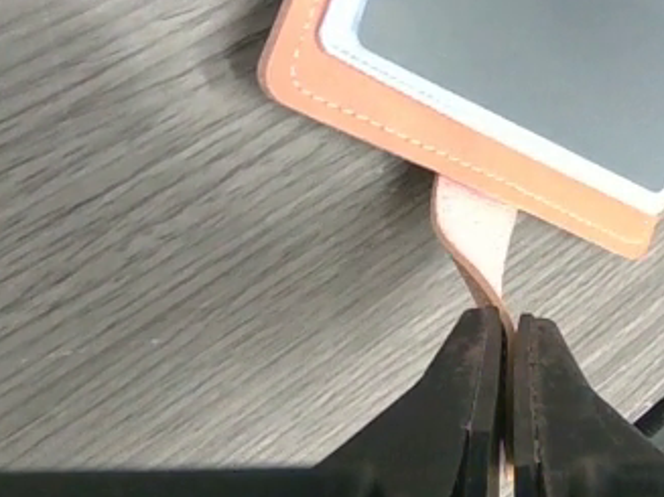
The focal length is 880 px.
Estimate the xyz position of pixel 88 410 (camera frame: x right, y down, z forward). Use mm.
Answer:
(-40, 27, 161)

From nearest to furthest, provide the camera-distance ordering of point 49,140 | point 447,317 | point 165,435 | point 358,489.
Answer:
point 358,489
point 49,140
point 165,435
point 447,317

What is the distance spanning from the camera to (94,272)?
15.4 centimetres

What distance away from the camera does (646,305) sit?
219 mm

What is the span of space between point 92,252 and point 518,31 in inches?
3.36

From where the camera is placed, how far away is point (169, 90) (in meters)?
0.15

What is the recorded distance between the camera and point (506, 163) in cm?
17.1

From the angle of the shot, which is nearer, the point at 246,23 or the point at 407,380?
the point at 246,23

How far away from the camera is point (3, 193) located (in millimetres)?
144

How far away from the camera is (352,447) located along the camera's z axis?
0.09 meters

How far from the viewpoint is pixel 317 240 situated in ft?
0.56

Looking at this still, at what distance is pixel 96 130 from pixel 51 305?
1.15 inches

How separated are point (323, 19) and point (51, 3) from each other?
40 millimetres

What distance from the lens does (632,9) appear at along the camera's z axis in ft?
0.57

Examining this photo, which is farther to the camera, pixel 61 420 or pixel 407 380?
pixel 407 380

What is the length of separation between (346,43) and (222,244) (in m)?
0.04

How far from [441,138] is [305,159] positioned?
0.082 ft

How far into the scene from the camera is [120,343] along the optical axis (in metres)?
0.16

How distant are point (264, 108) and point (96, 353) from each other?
0.05 metres

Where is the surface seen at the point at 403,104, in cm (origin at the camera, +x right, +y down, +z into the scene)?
(1.3, -2.6, 15.8)

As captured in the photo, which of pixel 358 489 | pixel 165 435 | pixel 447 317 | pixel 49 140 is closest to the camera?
pixel 358 489

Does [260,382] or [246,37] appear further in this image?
[260,382]

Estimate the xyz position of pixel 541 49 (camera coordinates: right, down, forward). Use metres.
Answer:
(0.041, -0.039, 0.167)
